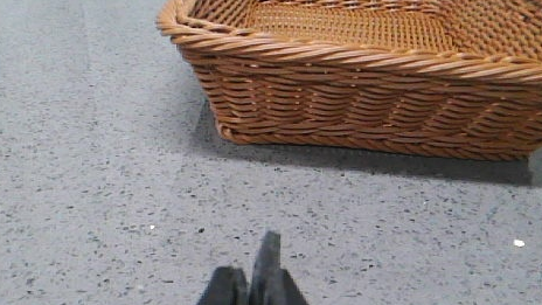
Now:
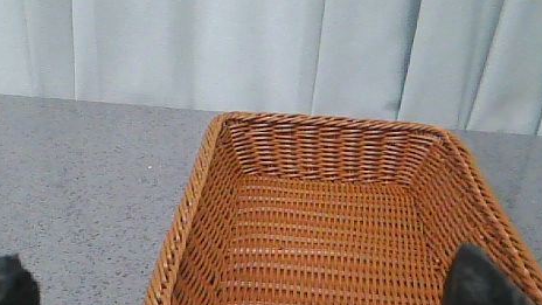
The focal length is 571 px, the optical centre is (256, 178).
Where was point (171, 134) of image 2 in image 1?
out of view
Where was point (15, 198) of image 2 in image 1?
[15, 13]
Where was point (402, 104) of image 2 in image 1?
out of view
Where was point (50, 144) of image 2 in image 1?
out of view
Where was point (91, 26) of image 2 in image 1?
out of view
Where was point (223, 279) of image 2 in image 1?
hidden
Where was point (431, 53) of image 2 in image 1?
out of view
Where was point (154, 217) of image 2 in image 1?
hidden
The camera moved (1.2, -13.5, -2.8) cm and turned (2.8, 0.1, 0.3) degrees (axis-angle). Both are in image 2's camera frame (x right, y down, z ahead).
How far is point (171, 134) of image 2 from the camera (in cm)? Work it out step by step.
In image 1: out of view, so can't triangulate
Depth ≈ 68.7 cm
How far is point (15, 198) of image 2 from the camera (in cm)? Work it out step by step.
In image 1: (15, 13)
Lens distortion: small
Corrected for the turn = (15, 13) rotated by (-2.8, -0.1, -0.3) degrees = (16, 44)
Shift in y = 44 − 198 = -154 px
Pixels from centre = 44 − 178 = -134 px
Depth = (focal length × move down − pixels from centre × move ahead) ÷ shift = (571 × (-13.5) − (-134) × (-2.8)) ÷ (-154) = (-7708.5 − 375.2) ÷ (-154) = -8083.7 ÷ (-154) = 52.5 cm
